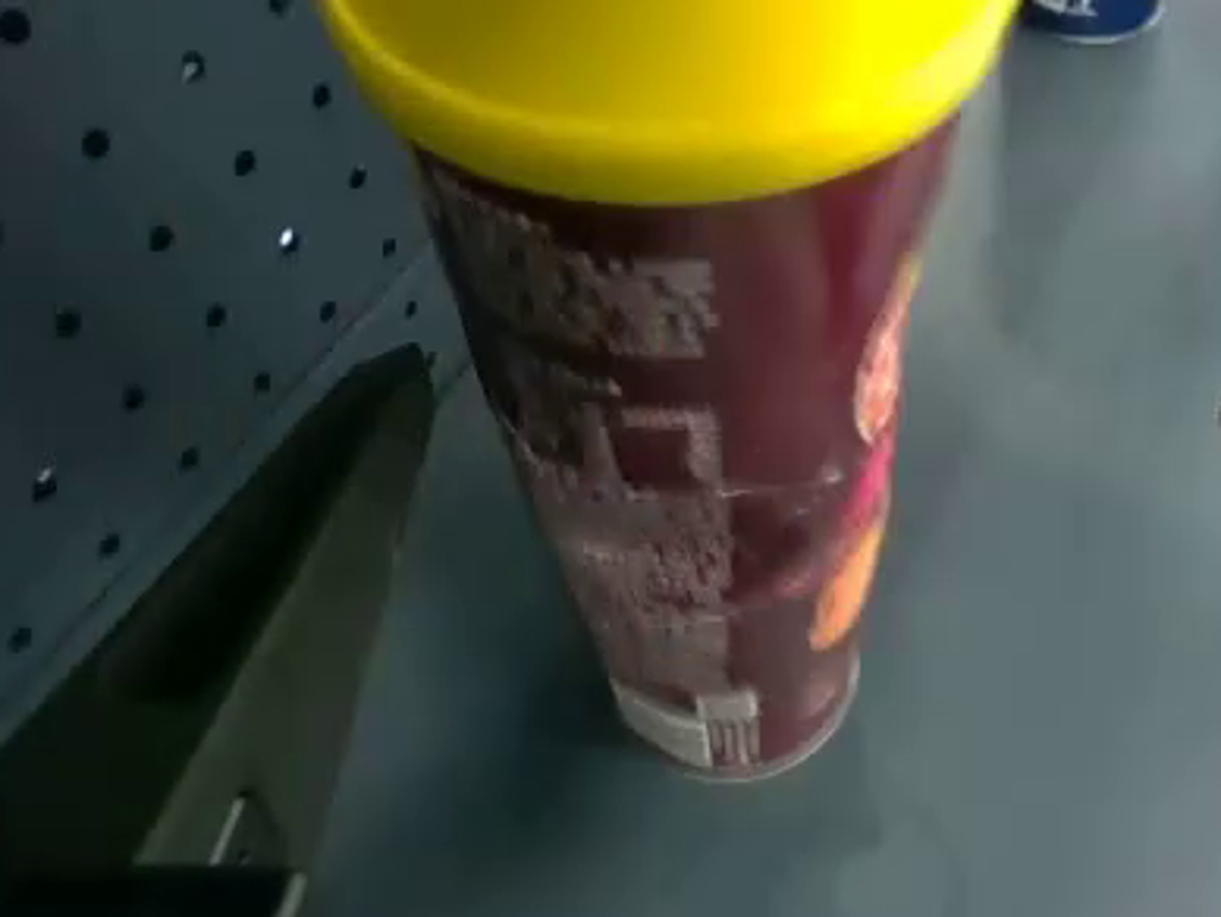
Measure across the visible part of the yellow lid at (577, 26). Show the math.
True size: about 5.9 cm
Endpoints: (331, 26), (1002, 26)
Size in the image = 1002 - 331 = 671 px
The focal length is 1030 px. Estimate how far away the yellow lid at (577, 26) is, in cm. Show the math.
Distance from the camera = focal length * true size / size in the image = 1030 * 5.9 / 671 = 9.1 cm
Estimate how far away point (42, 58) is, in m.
0.186
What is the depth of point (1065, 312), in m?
0.337
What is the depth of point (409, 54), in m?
0.087
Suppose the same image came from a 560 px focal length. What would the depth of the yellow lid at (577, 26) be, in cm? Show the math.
Distance from the camera = focal length * true size / size in the image = 560 * 5.9 / 671 = 4.9 cm
